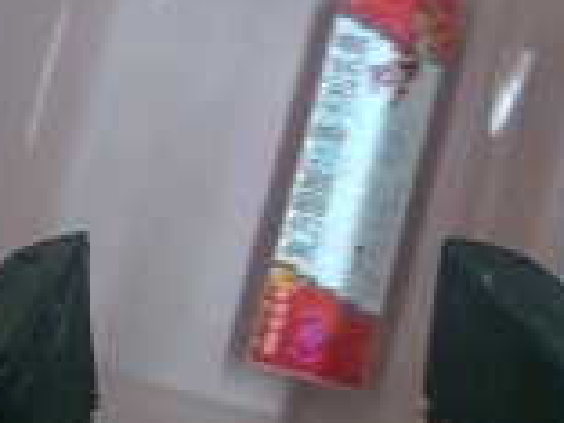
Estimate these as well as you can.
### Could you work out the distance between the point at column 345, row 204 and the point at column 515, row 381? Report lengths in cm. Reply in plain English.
About 19.8cm.

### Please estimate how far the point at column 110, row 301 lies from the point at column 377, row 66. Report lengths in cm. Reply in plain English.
approx 12.9cm

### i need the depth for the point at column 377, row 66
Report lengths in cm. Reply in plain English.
Looks like 28.0cm.

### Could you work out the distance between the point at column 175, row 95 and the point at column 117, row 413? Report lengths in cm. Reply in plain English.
Straight line: 12.3cm.

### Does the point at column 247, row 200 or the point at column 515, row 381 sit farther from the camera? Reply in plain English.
the point at column 247, row 200

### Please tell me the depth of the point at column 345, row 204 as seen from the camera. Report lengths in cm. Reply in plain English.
Approximately 28.3cm.

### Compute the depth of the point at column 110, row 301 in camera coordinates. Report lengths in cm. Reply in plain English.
Approximately 29.0cm.

